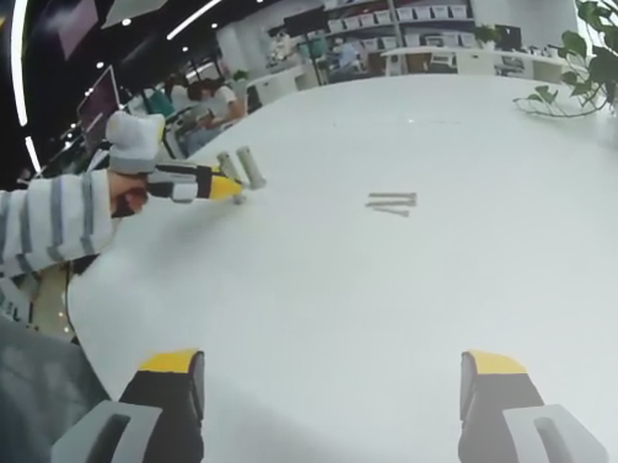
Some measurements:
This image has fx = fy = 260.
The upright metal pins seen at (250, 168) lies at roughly 367 millimeters from the camera.
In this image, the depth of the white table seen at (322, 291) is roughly 204 millimeters.
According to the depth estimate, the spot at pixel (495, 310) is 140 millimeters from the camera.
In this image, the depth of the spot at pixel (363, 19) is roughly 3762 millimeters.
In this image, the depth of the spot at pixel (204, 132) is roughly 2025 millimeters.
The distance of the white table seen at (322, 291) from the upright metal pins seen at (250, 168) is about 236 millimeters.
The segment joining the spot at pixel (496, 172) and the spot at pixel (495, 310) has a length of 193 millimeters.
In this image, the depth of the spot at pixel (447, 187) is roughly 254 millimeters.
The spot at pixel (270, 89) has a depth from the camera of 3225 millimeters.
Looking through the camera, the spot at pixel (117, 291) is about 303 millimeters away.
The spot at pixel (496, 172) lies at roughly 248 millimeters from the camera.
